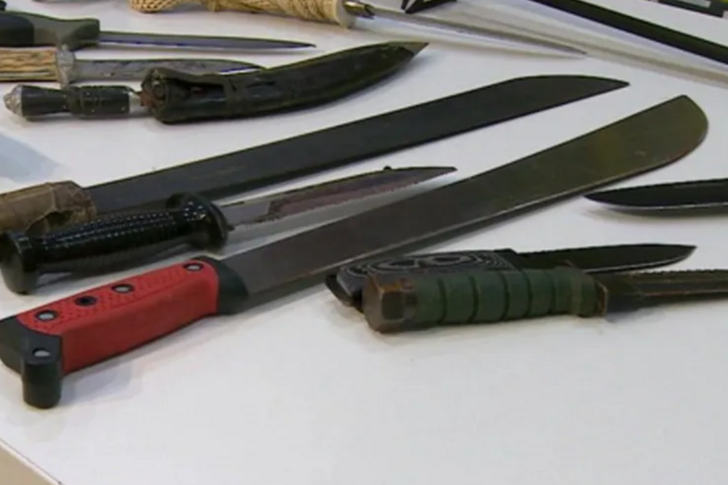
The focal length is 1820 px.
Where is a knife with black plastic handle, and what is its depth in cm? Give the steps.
Position in the image: (179, 225)
Edge pixels: (0, 266), (453, 167)
Size in the image = √((453 − 0)² + (266 − 167)²) = 464 px
True size ≈ 29.2 cm
Distance = focal length × true size / size in the image = 1820 × 29.2 / 464 = 114.5 cm
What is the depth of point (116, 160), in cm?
131.2
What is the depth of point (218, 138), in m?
1.364
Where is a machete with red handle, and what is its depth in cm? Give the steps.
Position in the image: (327, 249)
Edge pixels: (4, 358), (704, 118)
Size in the image = √((704 − 4)² + (358 − 118)²) = 740 px
True size ≈ 47.0 cm
Distance = focal length × true size / size in the image = 1820 × 47.0 / 740 = 115.6 cm
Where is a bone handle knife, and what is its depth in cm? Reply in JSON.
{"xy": [57, 65], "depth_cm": 142.8}
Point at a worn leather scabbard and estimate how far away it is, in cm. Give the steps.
Position in the image: (271, 86)
Edge pixels: (146, 105), (424, 45)
Size in the image = √((424 − 146)² + (105 − 45)²) = 284 px
True size ≈ 22.1 cm
Distance = focal length × true size / size in the image = 1820 × 22.1 / 284 = 141.6 cm
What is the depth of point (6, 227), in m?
1.133
